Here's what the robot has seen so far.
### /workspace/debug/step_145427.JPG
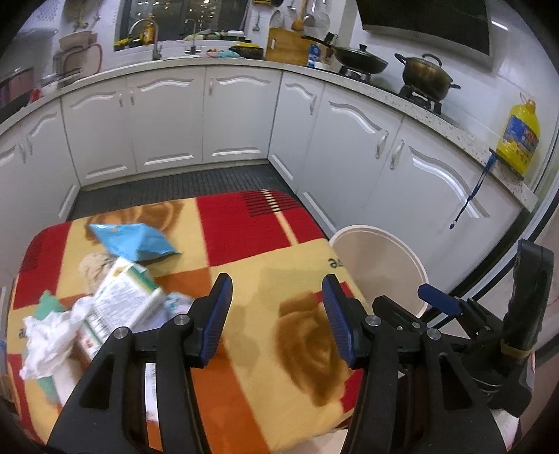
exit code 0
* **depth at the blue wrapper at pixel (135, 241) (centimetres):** 21
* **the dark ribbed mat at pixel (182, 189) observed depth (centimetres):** 121
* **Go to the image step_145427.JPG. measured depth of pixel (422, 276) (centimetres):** 42
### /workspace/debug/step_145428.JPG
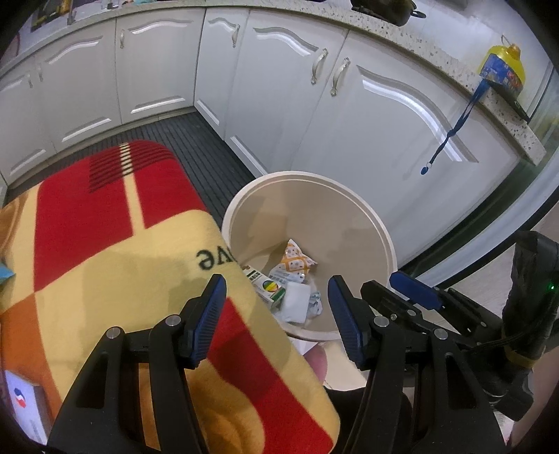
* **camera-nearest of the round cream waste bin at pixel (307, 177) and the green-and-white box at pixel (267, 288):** round cream waste bin
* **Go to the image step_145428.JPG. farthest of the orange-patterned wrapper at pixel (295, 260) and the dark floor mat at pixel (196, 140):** dark floor mat
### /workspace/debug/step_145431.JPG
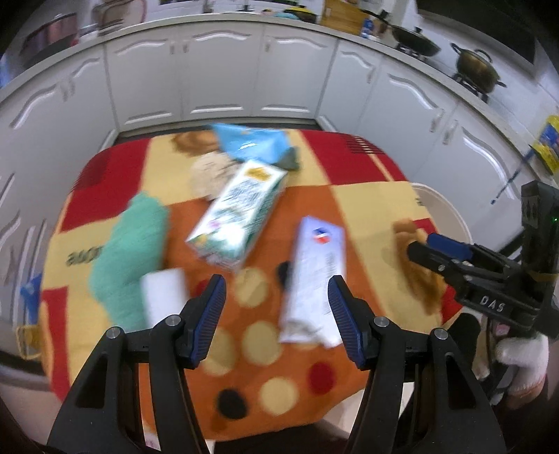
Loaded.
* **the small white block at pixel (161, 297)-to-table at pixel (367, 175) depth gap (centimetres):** 19
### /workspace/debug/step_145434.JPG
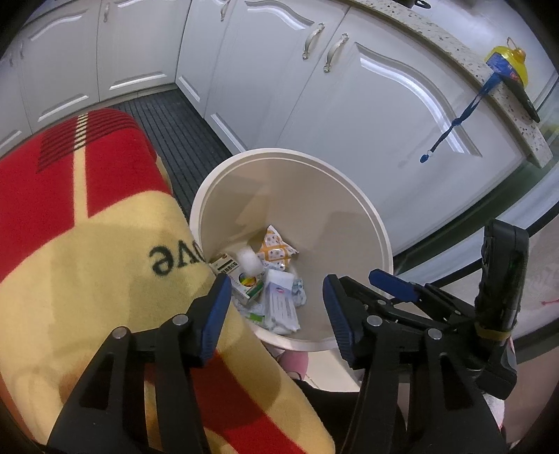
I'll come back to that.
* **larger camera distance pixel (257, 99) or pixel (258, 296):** pixel (257, 99)
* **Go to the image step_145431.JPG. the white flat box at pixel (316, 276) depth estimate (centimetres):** 19
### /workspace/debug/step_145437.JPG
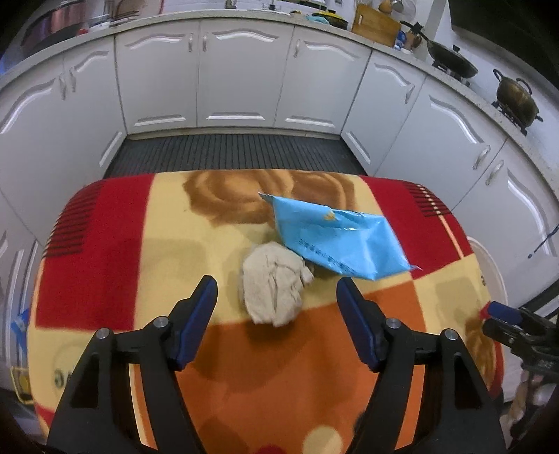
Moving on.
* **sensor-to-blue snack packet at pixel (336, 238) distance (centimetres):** 14
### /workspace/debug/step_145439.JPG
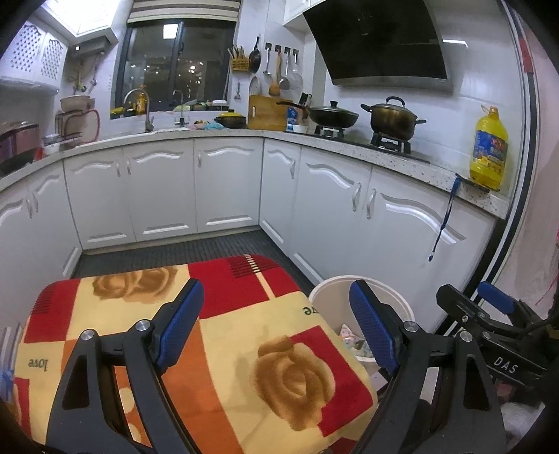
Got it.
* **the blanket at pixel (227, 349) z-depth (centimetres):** 26
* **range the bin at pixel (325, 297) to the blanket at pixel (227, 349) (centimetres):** 33
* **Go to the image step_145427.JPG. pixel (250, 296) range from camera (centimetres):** 26
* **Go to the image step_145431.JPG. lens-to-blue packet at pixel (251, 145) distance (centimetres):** 24
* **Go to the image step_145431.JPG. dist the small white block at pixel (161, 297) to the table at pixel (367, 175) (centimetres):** 33
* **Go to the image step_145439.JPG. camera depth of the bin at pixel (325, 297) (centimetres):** 53
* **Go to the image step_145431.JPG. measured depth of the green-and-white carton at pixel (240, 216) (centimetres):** 19
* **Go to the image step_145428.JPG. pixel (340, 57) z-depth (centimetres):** 37
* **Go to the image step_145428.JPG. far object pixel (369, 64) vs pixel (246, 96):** pixel (246, 96)
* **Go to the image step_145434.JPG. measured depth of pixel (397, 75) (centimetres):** 28
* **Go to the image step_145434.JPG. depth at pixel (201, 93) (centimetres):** 80
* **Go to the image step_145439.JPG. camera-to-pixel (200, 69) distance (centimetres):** 147
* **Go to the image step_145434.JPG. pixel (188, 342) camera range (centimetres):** 7
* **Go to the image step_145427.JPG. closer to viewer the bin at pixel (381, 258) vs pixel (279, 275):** pixel (279, 275)
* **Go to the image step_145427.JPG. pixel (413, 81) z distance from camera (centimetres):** 59
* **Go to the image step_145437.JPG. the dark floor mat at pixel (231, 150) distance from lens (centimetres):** 110
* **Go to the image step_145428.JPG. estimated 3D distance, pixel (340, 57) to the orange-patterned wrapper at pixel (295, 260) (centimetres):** 49
